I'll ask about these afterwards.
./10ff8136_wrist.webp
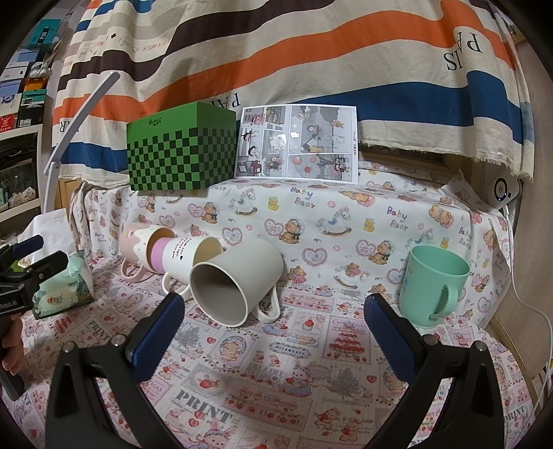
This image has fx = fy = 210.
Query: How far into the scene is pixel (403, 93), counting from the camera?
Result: roughly 22.8cm
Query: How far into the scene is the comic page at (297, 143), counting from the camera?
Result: roughly 35.9cm
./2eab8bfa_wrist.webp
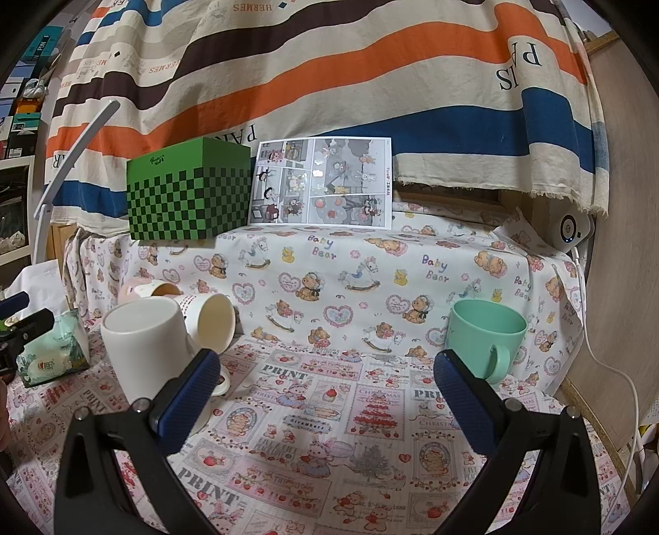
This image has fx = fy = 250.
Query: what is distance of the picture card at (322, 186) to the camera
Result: roughly 37.3cm
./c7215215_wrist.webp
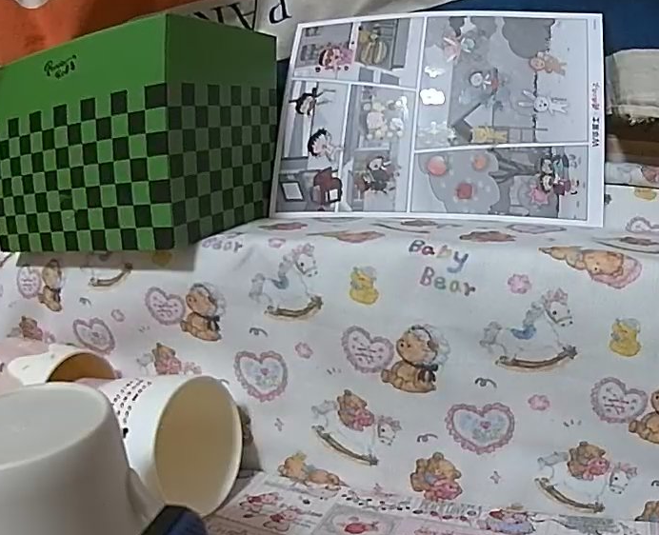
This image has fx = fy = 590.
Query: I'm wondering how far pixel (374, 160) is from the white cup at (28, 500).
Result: roughly 30.3cm
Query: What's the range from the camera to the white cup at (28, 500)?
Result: roughly 15.3cm
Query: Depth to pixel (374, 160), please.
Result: roughly 39.2cm
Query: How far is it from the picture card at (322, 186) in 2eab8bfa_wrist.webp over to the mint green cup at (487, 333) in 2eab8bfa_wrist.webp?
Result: roughly 30.5cm
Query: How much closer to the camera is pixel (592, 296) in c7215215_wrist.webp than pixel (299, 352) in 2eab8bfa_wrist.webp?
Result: 6.4cm
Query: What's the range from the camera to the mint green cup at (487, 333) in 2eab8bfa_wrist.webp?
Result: roughly 19.5cm
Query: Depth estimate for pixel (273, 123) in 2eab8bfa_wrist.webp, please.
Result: roughly 38.1cm
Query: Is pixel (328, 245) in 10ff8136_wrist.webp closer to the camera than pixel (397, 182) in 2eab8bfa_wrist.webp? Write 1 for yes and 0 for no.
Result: 1
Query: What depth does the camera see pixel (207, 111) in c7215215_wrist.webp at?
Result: roughly 33.9cm
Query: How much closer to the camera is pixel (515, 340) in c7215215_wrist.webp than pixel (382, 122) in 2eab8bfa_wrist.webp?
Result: 7.5cm
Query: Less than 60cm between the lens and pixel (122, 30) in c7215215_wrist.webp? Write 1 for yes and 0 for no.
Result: 1
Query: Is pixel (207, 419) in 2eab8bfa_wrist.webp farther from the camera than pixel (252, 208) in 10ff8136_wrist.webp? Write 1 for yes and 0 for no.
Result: 0
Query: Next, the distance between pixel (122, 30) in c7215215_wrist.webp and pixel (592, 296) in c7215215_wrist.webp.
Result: roughly 29.0cm
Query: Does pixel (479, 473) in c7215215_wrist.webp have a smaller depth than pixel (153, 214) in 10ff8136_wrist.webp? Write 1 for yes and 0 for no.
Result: 1
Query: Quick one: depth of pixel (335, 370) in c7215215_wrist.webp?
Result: roughly 31.9cm
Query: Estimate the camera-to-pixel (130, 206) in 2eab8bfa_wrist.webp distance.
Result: roughly 29.8cm
